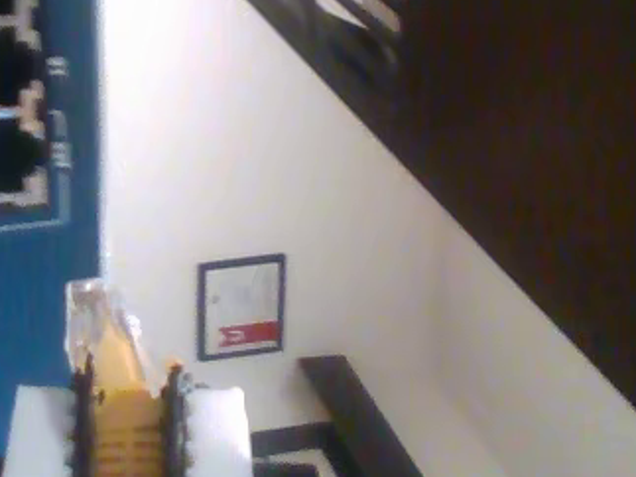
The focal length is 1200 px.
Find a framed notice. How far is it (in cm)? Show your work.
Location: (237, 290)
Opposite edges: (197, 307), (284, 307)
Size in pixels = 284 - 197 = 87 px
Physical size ≈ 29.4 cm
Distance from the camera = focal length × physical size / size in pixels = 1200 × 29.4 / 87 = 405.5 cm
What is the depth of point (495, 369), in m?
3.72
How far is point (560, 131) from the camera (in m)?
0.34
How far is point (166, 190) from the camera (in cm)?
330.2
